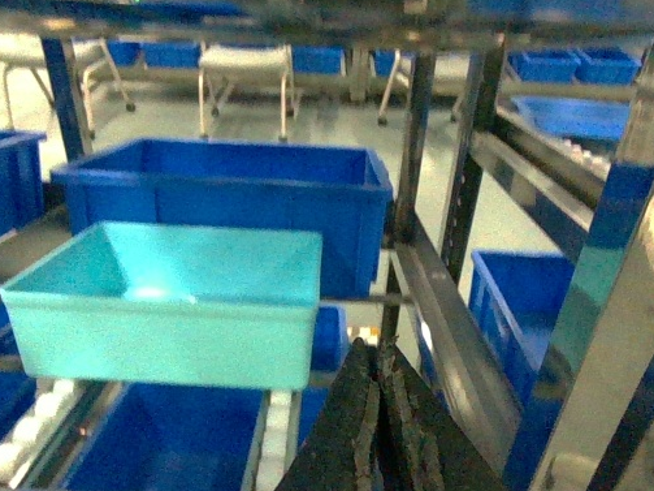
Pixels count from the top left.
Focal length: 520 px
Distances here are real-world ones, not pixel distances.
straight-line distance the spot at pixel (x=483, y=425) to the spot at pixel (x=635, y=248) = 0.321 meters
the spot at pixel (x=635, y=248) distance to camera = 0.246 meters
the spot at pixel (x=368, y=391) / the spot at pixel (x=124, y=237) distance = 0.731 meters
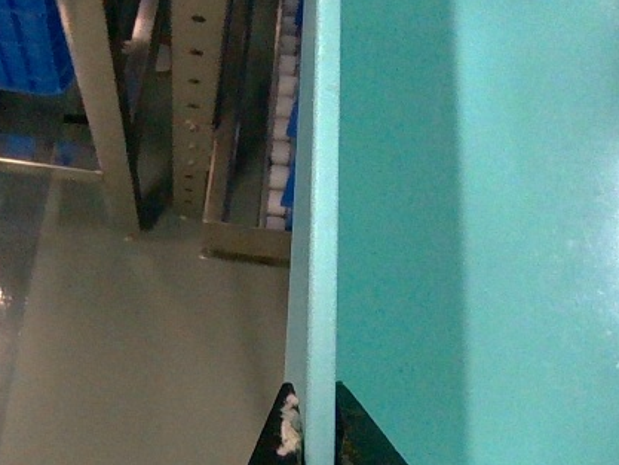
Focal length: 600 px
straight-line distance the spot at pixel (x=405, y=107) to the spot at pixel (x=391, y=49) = 0.021 meters
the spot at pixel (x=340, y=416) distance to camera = 0.083 meters
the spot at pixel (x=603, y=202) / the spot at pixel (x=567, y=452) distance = 0.084 meters
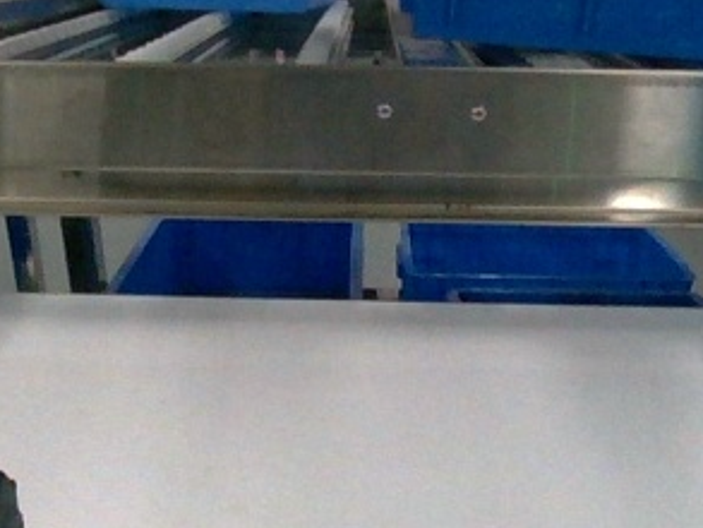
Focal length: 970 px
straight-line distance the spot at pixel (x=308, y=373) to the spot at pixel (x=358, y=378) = 0.032 meters
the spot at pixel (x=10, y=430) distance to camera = 0.549 meters
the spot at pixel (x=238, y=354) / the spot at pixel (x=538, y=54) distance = 0.331 meters
